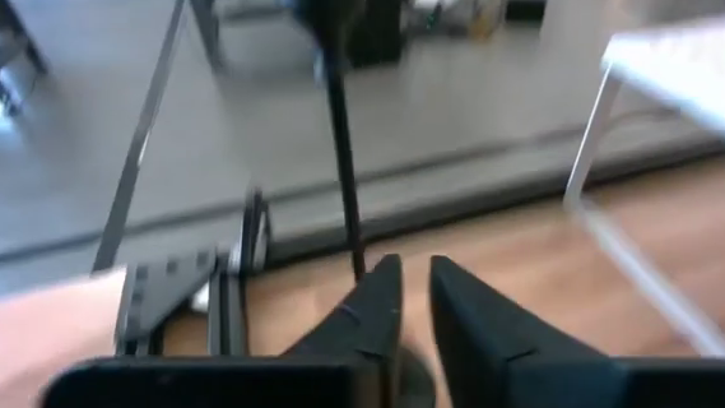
[request] Could you tell me how far apart the spot at (60,84) and the spot at (451,247) really are?
[reply] 328.1 cm
[request] Which is nearest the camera out of the spot at (451,247) and the spot at (594,88)?
[reply] The spot at (451,247)
[request] Estimate depth: the spot at (201,328).
[reply] 27.8 cm
[request] i need the depth for the spot at (120,204)
[reply] 177.3 cm
[request] Is the spot at (567,255) nearer than 10 cm to the camera or not? Answer yes or no.
[reply] No
